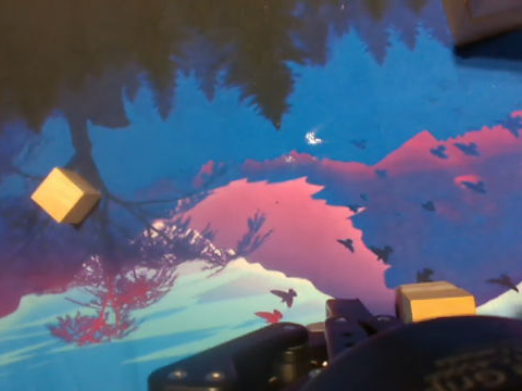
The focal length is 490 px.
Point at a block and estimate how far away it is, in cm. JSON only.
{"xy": [65, 196], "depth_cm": 36.5}
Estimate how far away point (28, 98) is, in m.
0.41
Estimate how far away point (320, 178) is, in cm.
36.9
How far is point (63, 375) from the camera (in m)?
0.39
